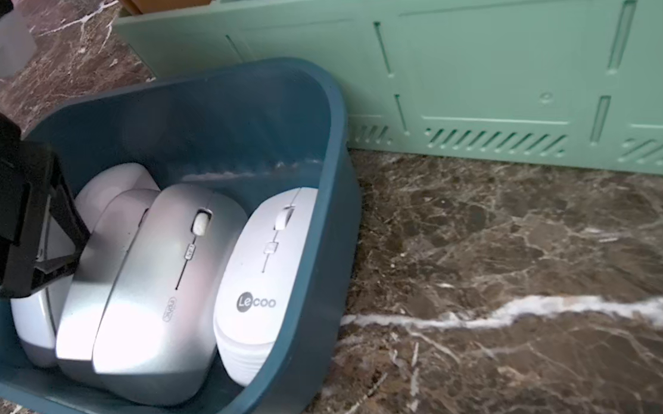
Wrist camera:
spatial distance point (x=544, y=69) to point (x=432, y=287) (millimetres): 91
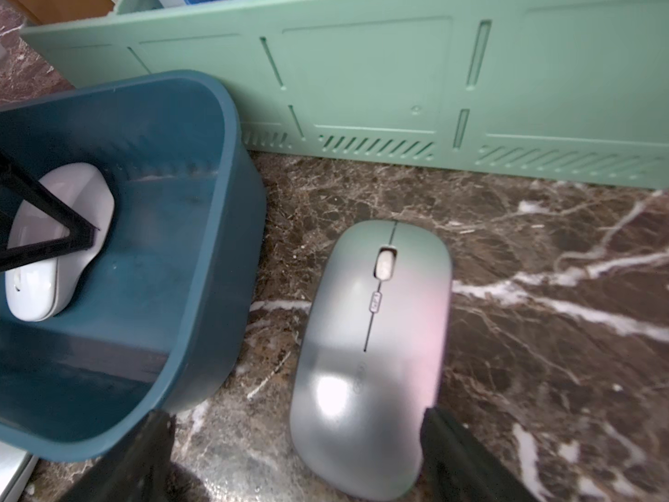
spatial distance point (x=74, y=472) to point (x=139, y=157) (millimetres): 188
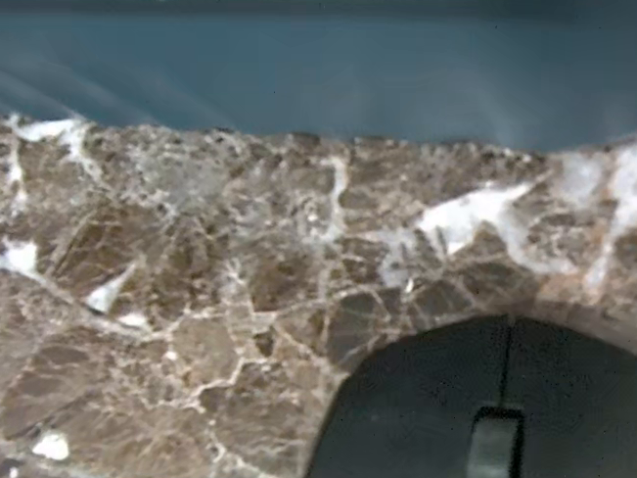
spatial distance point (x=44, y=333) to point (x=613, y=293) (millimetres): 114
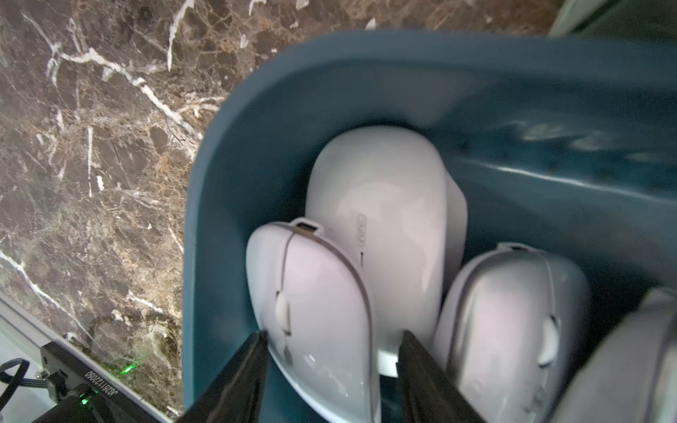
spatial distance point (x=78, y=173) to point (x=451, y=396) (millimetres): 289
